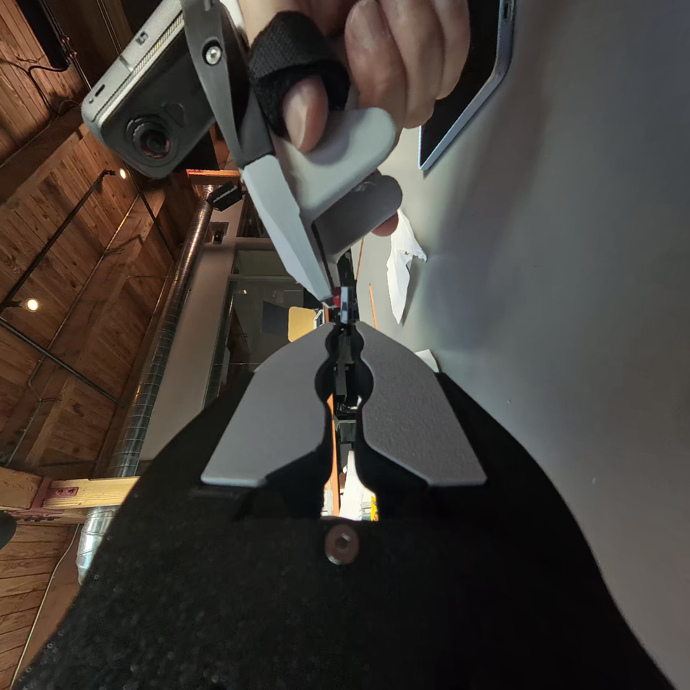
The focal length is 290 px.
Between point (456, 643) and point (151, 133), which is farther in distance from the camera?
point (151, 133)

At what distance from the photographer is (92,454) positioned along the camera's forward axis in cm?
344.0

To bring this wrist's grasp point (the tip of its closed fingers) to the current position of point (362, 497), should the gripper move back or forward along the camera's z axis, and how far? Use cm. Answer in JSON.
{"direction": "forward", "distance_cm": 17.7}

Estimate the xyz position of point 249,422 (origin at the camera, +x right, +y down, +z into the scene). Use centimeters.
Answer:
(-2.6, 2.1, 7.8)

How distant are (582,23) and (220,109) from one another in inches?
7.25

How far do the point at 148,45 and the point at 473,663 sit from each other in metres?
0.244

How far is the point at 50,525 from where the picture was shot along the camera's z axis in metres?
2.896

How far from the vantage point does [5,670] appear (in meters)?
2.453

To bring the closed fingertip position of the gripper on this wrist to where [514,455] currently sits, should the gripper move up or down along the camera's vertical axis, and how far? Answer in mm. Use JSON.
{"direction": "down", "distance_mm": 35}

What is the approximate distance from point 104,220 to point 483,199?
490.2cm

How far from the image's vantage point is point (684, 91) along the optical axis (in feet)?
0.345

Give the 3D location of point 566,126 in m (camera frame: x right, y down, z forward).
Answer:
(0.118, -0.116, 0.154)

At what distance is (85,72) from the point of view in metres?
3.412

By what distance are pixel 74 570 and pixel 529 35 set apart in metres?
4.722

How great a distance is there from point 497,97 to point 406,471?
273 mm

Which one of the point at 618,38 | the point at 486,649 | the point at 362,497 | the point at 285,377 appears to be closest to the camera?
the point at 486,649

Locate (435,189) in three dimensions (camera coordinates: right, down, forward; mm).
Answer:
(100, -171, 319)

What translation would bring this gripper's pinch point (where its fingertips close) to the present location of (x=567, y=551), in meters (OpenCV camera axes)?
(0.041, 0.046, -0.092)

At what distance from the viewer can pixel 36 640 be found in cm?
264.7

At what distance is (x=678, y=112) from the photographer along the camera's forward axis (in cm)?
10.7

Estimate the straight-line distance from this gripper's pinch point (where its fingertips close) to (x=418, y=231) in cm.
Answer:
28.2

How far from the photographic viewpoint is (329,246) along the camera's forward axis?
150 mm

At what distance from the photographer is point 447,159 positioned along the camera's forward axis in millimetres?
292

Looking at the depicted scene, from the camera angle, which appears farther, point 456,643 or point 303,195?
point 303,195

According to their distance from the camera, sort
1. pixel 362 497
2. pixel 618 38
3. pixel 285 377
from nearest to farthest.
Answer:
pixel 285 377 < pixel 618 38 < pixel 362 497

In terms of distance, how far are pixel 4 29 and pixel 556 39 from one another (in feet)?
15.082

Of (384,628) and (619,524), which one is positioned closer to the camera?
(384,628)
